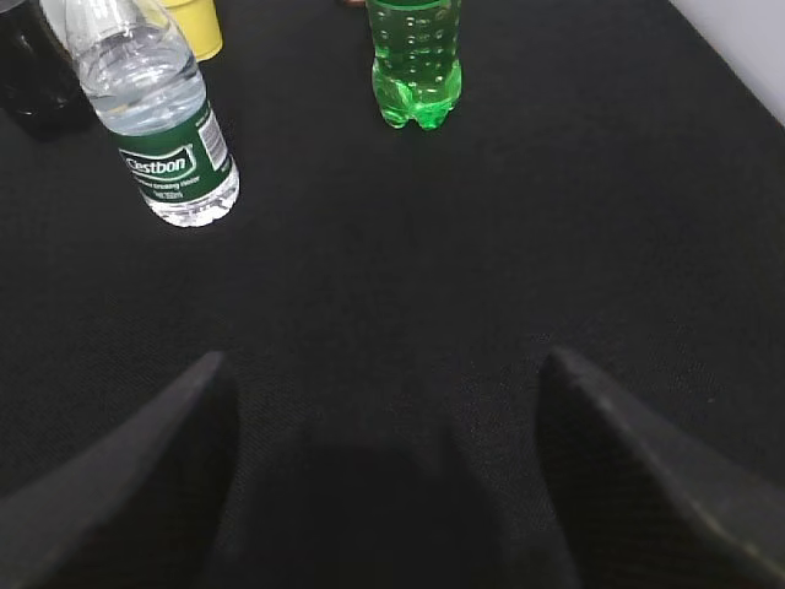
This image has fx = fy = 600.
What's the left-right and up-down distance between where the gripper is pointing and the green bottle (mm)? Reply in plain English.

About 23 mm to the right and 36 mm up.

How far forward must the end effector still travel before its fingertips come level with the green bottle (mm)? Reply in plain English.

Approx. 296 mm.

